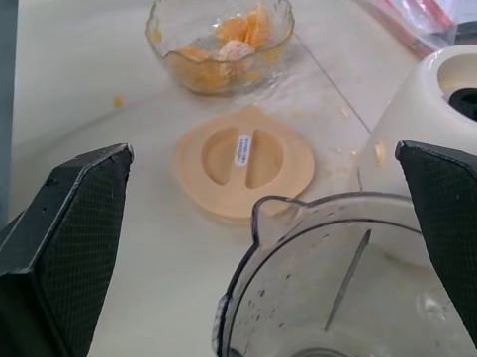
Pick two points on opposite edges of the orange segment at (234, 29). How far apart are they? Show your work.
True size ≈ 4.2 cm
Edges: (216, 29), (246, 29)
Size in pixels = 246 - 216 = 30 px
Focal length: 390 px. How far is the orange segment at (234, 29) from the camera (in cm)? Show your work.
Distance = focal length × true size / size in pixels = 390 × 4.2 / 30 = 54.6 cm
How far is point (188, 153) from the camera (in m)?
0.379
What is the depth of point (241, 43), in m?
0.485
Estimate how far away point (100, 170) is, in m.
0.081
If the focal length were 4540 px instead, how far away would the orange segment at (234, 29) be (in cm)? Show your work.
Distance = focal length × true size / size in pixels = 4540 × 4.2 / 30 = 635.6 cm
